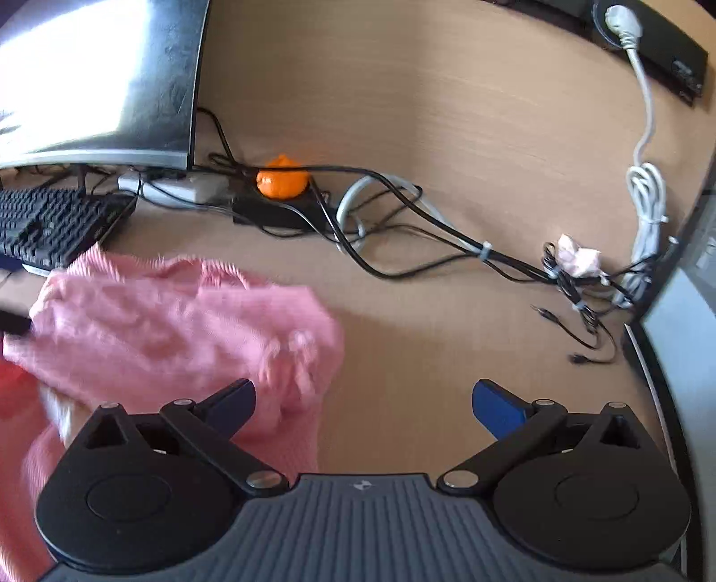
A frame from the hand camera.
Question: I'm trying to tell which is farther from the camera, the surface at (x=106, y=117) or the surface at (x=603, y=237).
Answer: surface at (x=603, y=237)

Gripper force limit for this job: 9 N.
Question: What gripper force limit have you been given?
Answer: My gripper force limit is 9 N.

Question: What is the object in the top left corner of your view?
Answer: It is a monitor with a bright reflection on its screen.

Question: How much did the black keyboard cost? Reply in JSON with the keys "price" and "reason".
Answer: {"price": null, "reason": "The cost of the keyboard can't be told from the picture."}

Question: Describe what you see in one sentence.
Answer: A light wooden surface holds a bundle of pink cloth, a keyboard, a monitor, a small orange item and tangled cables, with my two gripper fingers at the bottom of the view.

